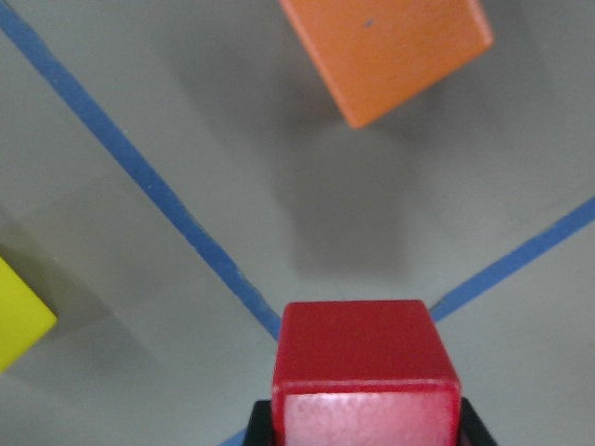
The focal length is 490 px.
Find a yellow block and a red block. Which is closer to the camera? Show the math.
Yellow block: at (19, 319), depth ≈ 20.9 cm
Red block: at (367, 383), depth ≈ 12.8 cm
Depths: 12.8 < 20.9
Answer: red block
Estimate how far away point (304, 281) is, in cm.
22.7
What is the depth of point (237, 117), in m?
0.20
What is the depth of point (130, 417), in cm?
25.1
